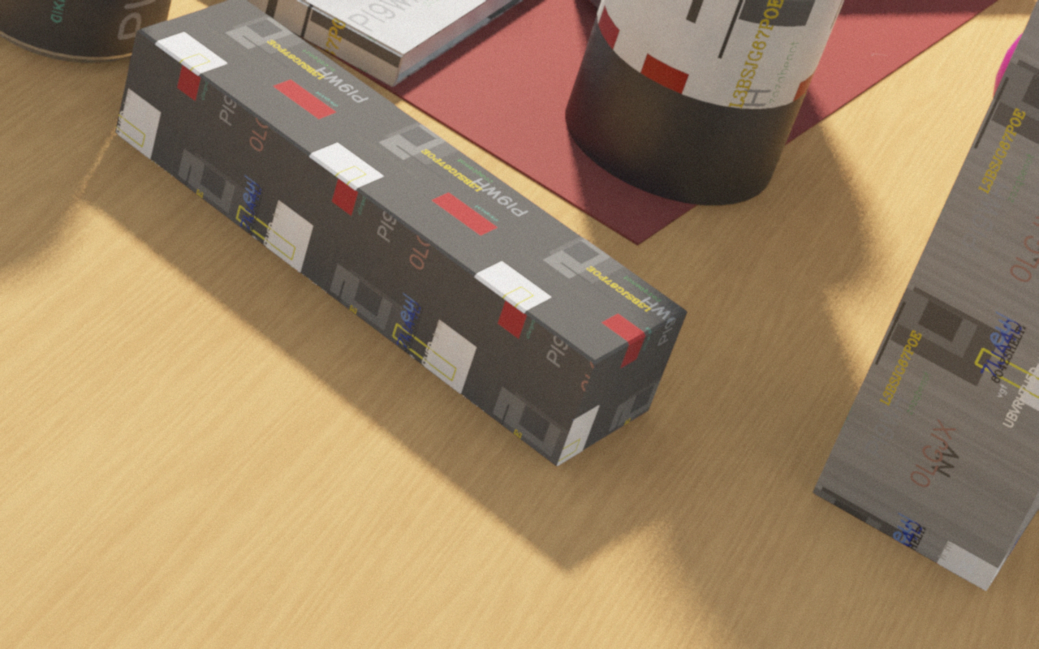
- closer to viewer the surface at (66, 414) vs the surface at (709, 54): The surface at (66, 414).
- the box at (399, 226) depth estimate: 71.4 cm.
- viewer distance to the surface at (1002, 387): 68.4 cm.
